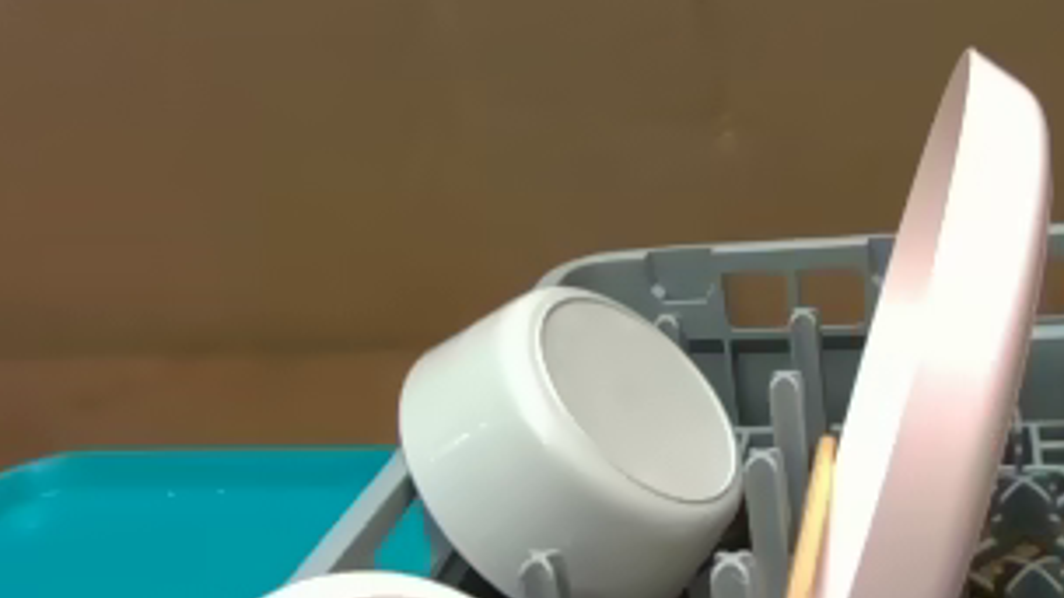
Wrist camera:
How far should the jaws open to grab the white bowl at x=565, y=428?
4 in

Can you tell how far the white bowl at x=565, y=428 is from the camera?
13 in

